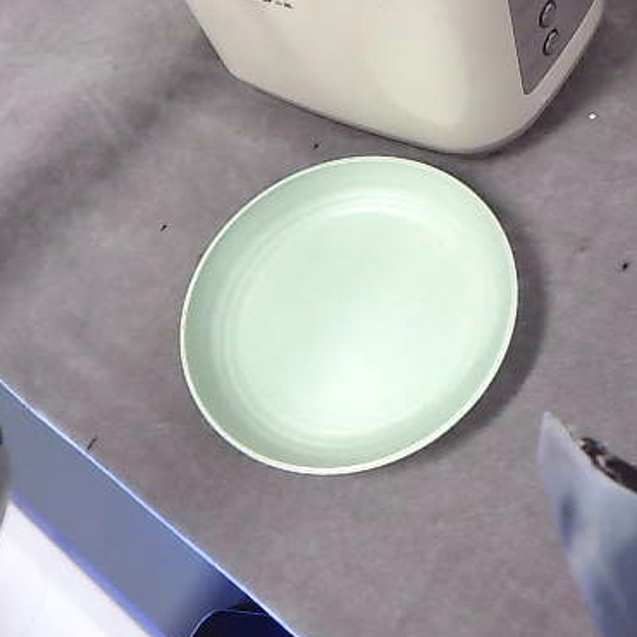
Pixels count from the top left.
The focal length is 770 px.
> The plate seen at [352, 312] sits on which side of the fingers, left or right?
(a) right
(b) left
(a)
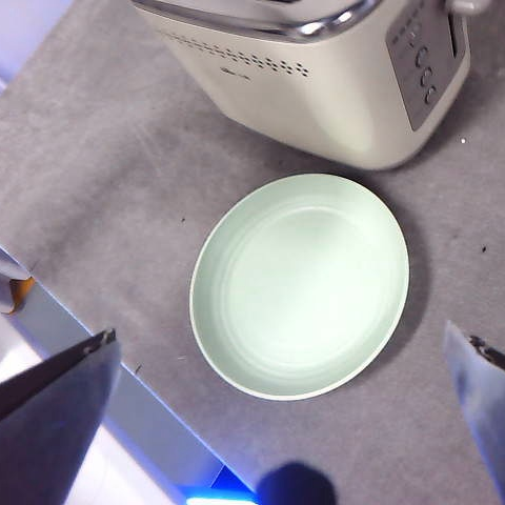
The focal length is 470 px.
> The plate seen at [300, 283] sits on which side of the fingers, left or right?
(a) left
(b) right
(b)
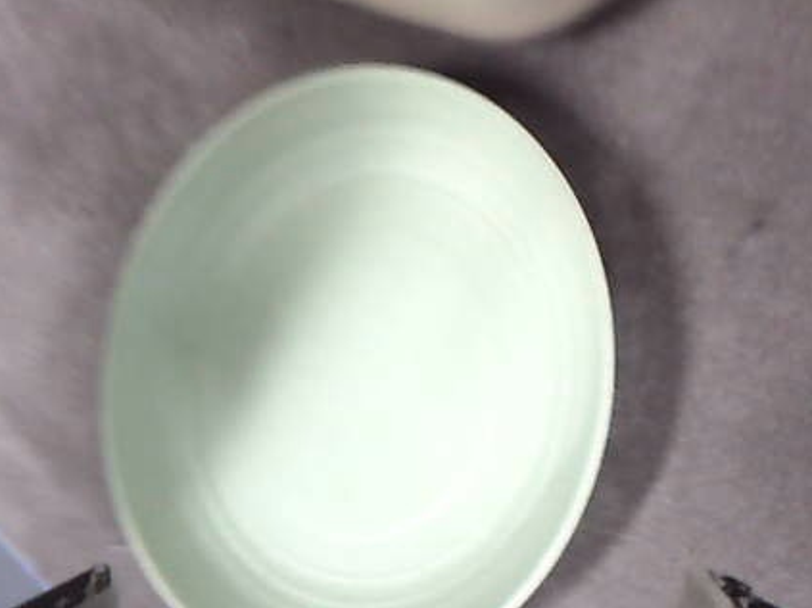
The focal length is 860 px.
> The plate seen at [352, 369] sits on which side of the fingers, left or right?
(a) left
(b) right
(a)
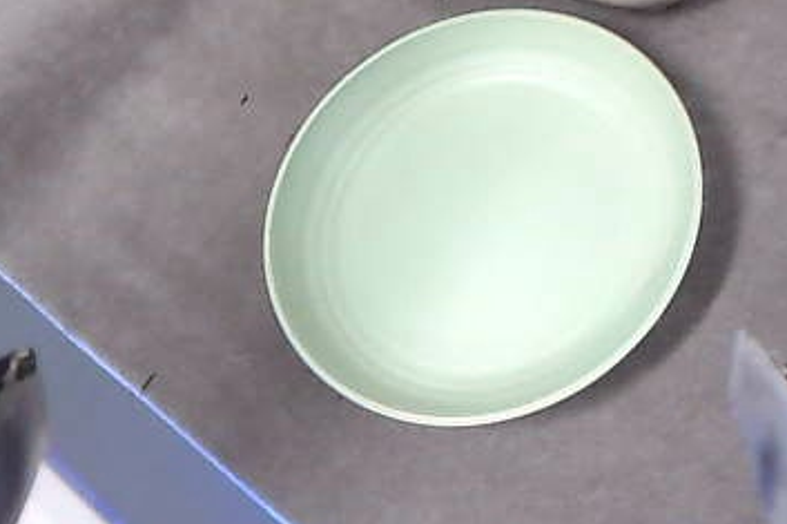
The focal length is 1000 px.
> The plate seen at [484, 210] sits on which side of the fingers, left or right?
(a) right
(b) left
(a)
